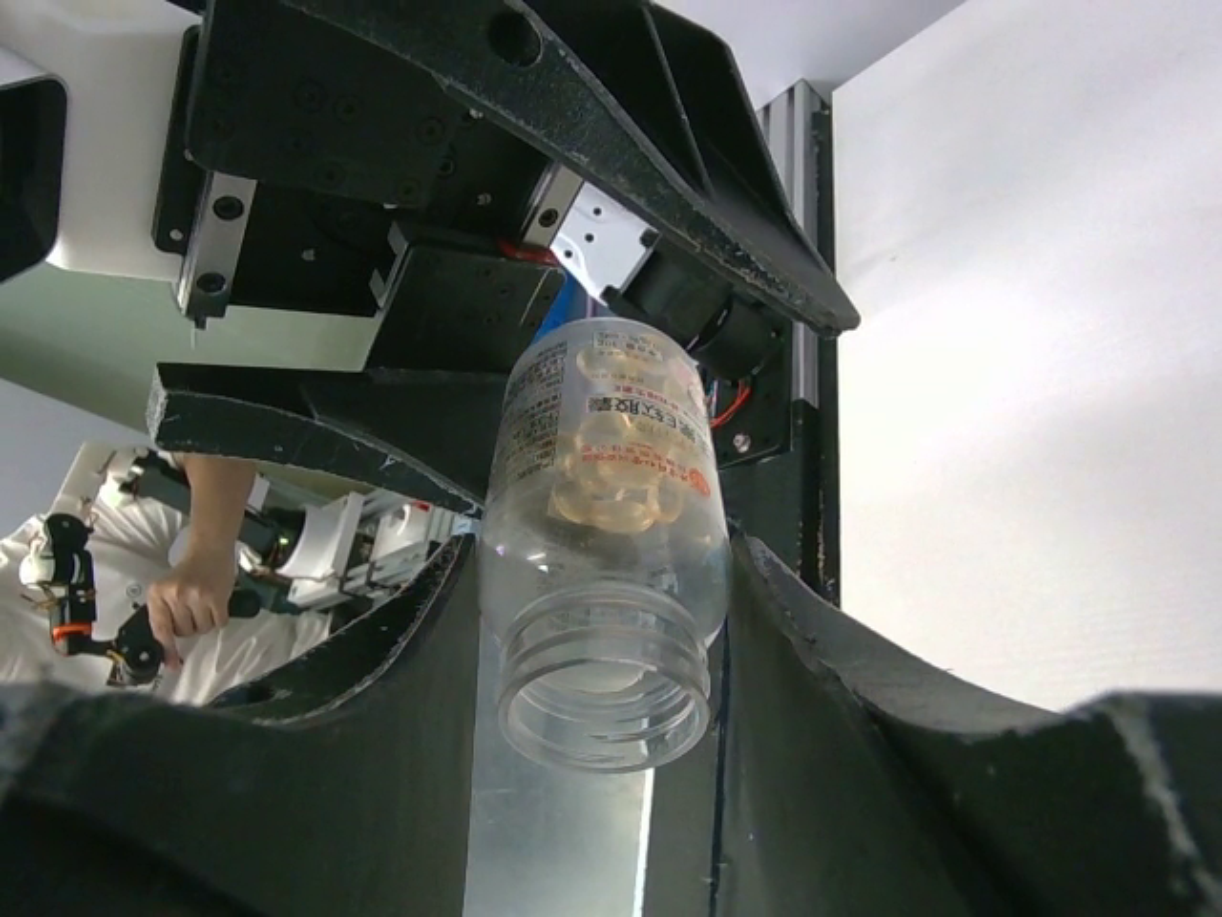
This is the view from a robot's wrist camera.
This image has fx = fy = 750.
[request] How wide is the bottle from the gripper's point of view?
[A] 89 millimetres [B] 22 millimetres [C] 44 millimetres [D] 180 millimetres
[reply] [C]
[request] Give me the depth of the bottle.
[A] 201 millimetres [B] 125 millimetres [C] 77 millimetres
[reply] [B]
